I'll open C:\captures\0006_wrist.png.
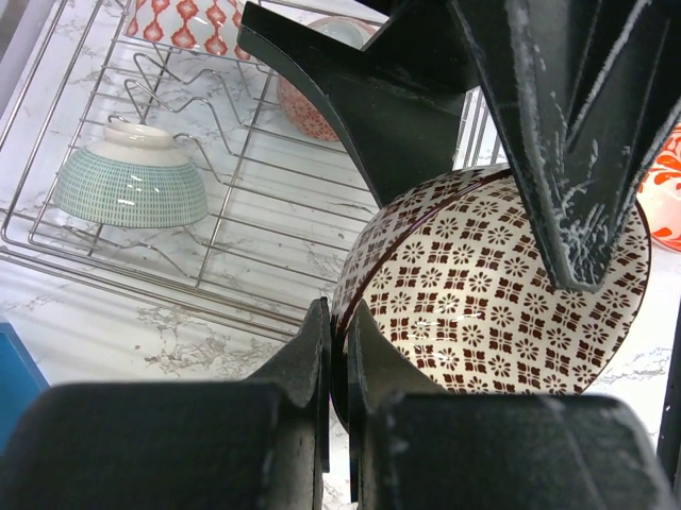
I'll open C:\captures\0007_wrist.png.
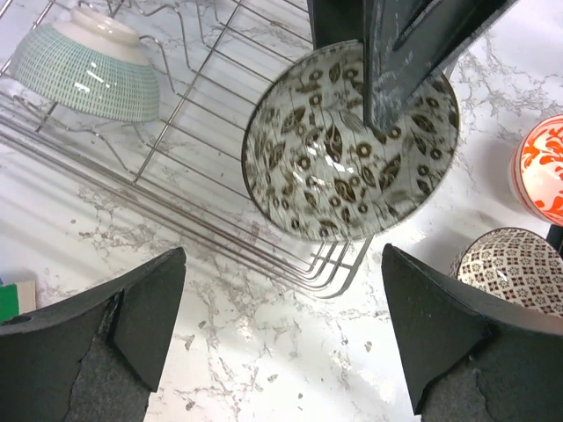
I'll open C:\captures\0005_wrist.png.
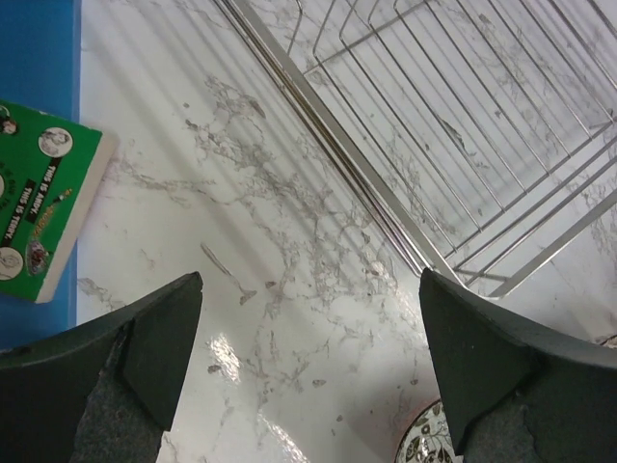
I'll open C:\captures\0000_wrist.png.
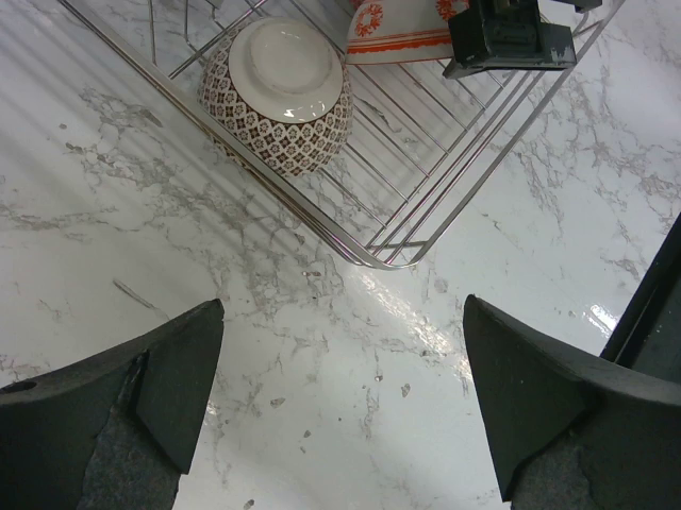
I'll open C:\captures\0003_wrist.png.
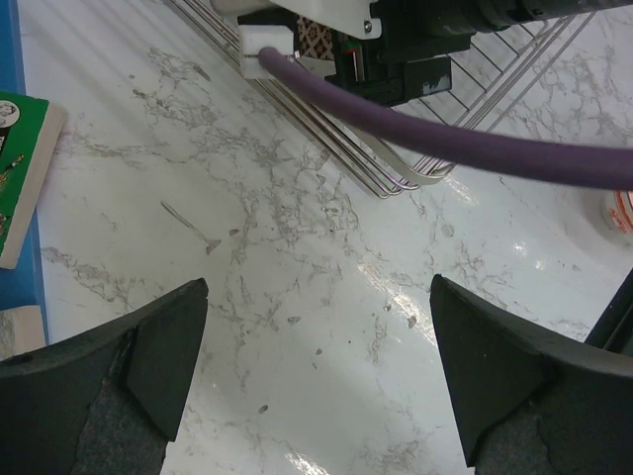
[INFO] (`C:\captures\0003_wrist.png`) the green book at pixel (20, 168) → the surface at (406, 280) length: 31.8 centimetres
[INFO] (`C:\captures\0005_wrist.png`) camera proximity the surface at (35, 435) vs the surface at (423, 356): the surface at (35, 435)
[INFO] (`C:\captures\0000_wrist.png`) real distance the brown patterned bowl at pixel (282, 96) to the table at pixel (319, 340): 18.1 centimetres
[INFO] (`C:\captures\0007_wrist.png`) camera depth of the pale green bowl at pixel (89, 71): 24.7 centimetres
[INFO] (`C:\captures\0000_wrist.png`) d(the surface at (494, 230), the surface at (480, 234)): 1.5 centimetres
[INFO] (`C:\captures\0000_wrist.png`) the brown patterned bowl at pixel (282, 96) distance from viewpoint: 25.7 centimetres
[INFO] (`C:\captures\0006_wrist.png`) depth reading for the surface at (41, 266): 40.4 centimetres
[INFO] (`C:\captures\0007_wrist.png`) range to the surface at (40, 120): 35.9 centimetres
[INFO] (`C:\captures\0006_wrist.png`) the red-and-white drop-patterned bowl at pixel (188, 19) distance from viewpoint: 30.7 centimetres
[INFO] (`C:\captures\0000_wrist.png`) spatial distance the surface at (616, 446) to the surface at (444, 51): 23.4 centimetres
